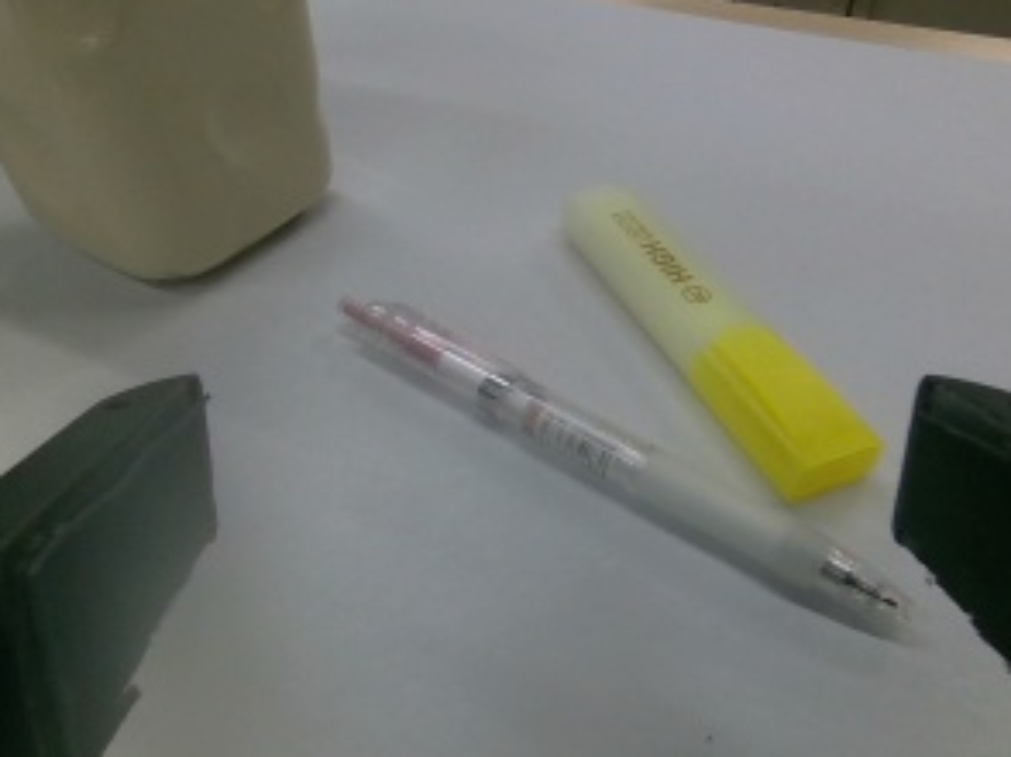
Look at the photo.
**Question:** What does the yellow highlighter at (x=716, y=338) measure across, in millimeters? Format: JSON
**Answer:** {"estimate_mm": 23}

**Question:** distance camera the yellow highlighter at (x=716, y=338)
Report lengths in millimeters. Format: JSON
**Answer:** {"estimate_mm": 179}

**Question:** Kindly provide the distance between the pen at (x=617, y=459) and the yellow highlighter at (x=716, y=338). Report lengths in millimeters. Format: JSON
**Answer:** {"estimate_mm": 42}

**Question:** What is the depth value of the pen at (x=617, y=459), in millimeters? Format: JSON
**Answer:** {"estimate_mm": 161}

